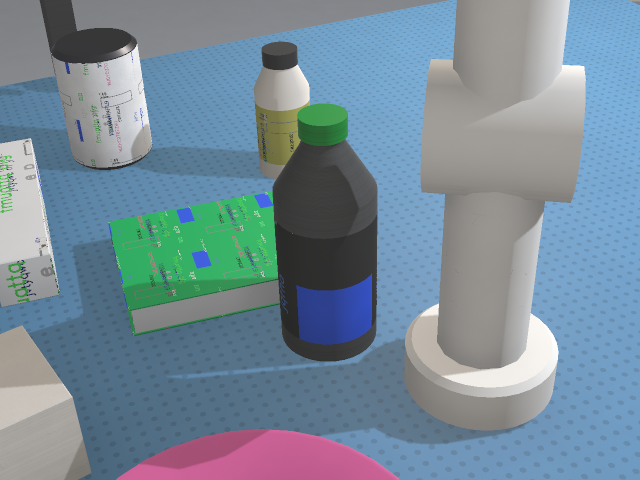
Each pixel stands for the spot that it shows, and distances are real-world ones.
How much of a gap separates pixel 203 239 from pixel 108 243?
91 millimetres

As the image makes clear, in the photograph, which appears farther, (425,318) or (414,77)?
(414,77)

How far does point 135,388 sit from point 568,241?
1.148ft

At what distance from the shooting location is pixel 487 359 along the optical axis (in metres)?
0.53

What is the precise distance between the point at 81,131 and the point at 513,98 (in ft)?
1.55

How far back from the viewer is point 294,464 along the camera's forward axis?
0.51m

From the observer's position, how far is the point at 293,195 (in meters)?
0.54

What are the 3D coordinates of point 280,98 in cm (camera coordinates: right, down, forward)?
(-3.3, -11.8, 75.3)

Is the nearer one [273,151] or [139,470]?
[139,470]

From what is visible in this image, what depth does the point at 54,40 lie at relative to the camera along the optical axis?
1949 mm

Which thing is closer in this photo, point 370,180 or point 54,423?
point 54,423

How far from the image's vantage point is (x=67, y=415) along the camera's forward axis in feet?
1.62

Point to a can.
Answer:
[102,97]

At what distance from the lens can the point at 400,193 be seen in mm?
772

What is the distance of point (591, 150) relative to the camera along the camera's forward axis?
0.82 m

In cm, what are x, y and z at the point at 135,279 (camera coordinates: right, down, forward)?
(-13.1, 2.8, 64.1)

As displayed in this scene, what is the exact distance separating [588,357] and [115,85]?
17.74 inches

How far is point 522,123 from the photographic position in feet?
1.45
